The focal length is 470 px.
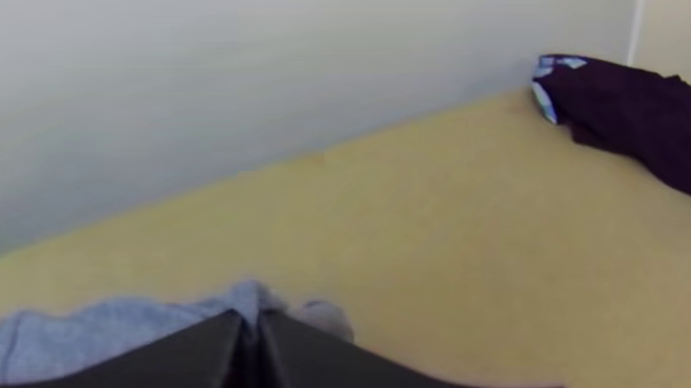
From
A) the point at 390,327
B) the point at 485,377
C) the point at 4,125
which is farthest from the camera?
the point at 4,125

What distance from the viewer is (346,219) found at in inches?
18.53

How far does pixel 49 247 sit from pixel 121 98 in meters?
0.190

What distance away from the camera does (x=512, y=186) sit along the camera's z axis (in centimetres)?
50.4

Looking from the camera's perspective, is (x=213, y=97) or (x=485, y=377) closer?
(x=485, y=377)

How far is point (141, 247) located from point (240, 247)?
0.106 m

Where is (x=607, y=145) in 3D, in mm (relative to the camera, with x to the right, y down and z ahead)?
(347, -62, 543)

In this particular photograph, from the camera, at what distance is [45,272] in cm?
41.3

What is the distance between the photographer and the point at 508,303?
389 millimetres

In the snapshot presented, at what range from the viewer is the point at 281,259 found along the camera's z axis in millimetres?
432

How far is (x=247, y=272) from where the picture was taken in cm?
42.1

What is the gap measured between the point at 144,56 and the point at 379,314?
363 mm

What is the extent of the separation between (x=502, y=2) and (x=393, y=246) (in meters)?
0.473

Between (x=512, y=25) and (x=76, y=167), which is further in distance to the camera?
(x=512, y=25)

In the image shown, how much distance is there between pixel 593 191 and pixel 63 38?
1.999 feet

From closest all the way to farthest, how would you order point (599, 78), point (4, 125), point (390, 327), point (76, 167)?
point (390, 327) < point (4, 125) < point (76, 167) < point (599, 78)

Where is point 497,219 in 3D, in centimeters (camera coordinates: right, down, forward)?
(15.8, 2.5, 46.6)

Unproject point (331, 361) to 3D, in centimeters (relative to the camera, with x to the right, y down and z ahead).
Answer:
(-0.1, 2.4, 6.6)

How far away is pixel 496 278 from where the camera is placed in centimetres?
41.0

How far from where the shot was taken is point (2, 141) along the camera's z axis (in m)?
0.421

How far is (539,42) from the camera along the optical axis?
778mm

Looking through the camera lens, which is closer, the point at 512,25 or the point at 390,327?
the point at 390,327

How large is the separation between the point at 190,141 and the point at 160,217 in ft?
0.395
